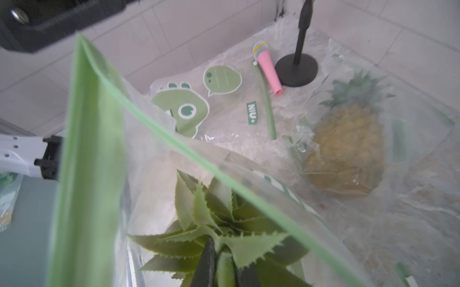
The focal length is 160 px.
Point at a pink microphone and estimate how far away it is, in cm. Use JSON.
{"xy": [261, 53], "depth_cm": 47.3}
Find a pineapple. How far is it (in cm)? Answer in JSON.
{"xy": [344, 160], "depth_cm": 23.5}
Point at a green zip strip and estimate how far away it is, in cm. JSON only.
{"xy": [270, 120], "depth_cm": 41.9}
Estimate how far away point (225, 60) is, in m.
0.565
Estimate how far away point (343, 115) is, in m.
0.273
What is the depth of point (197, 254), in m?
0.082
